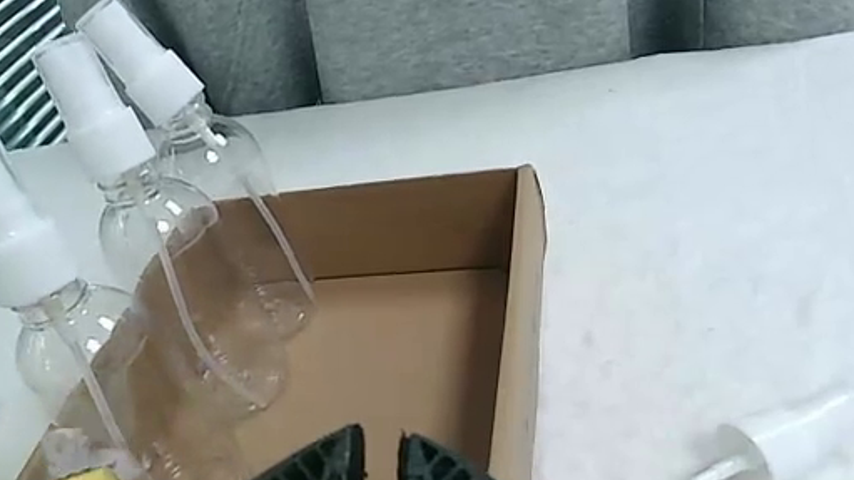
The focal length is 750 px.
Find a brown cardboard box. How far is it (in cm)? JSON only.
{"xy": [420, 342], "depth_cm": 32.9}
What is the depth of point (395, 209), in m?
0.33
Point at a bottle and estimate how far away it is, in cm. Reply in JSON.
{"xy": [204, 149], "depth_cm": 27.6}
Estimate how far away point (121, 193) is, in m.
0.24
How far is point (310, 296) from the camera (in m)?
0.36
